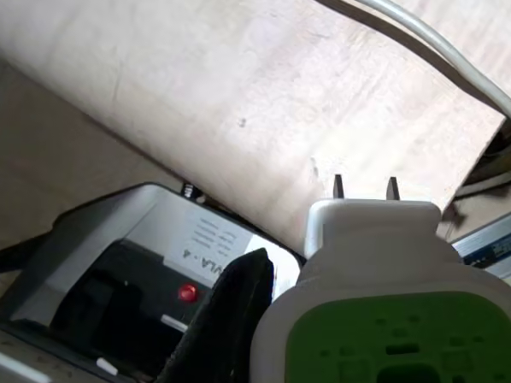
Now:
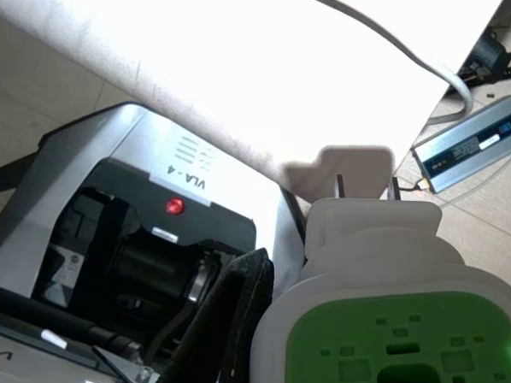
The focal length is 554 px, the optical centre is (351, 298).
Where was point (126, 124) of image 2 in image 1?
[144, 205]
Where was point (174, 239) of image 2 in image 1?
[184, 329]
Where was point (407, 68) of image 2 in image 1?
[454, 84]
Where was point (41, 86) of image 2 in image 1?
[70, 173]
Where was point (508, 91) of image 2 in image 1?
out of view
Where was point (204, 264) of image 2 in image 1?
hidden
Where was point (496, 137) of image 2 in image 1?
out of view
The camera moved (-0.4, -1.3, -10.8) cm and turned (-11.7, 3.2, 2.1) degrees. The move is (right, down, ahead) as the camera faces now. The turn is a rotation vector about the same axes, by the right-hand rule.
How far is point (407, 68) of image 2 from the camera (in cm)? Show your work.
Same point in image 1: (454, 84)
Lens distortion: small
Corrected for the turn = (454, 84) rotated by (11.7, -3.2, -2.1) degrees = (421, -60)
Disparity in y = -60 - 68 = -128 px
Pixels from centre = -60 - 298 = -358 px
Depth = (focal length · move down - pixels from centre · move ahead) / disparity = (554 · (-1.3) - (-358) · (-10.8)) / (-128) = (-720.2 - 3866.4) / (-128) = -4586.6 / (-128) = 35.8 cm
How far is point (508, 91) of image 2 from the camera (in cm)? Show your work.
Same point in image 1: out of view, so can't triangulate
Estimated depth ≈ 110.3 cm
